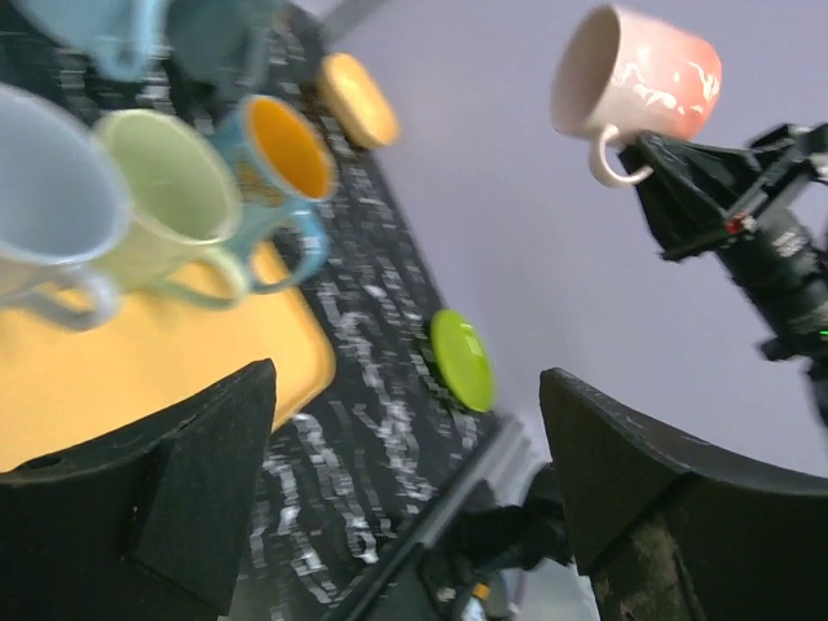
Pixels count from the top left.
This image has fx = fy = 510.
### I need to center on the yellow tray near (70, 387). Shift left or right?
Going by the photo, left.

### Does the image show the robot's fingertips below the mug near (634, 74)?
Yes.

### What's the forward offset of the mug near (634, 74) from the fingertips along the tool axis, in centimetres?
Around 25.0 cm forward.

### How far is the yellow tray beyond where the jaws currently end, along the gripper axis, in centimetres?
6.9 cm along the approach axis.

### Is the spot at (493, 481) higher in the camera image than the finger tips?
No.

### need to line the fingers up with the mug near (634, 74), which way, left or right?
Looks like right.

